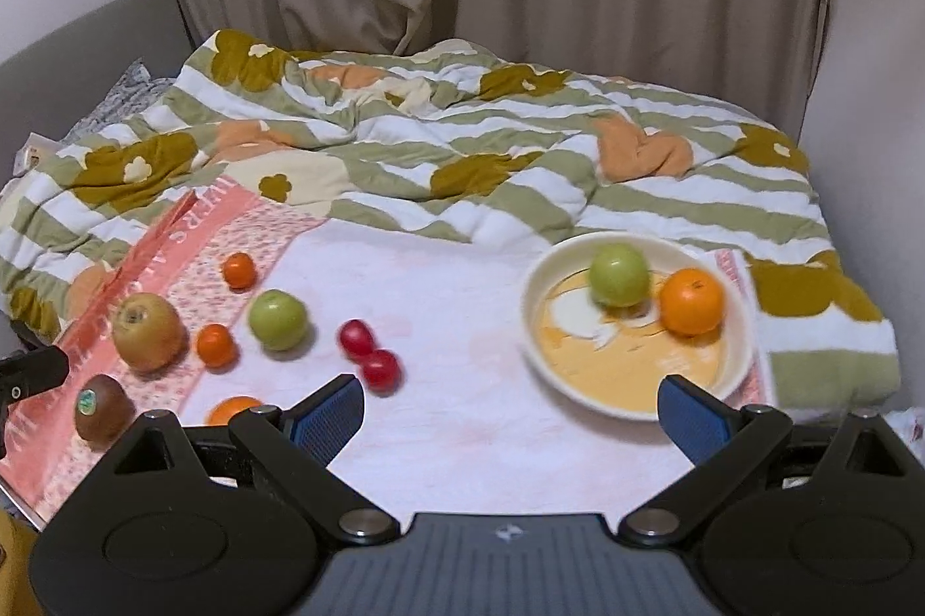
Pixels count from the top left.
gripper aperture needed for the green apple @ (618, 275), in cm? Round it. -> 5
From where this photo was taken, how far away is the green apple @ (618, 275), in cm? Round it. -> 40
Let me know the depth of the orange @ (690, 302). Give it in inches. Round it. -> 15
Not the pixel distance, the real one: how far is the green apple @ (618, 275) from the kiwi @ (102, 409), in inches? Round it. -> 18
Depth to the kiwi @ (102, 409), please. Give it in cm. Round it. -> 28
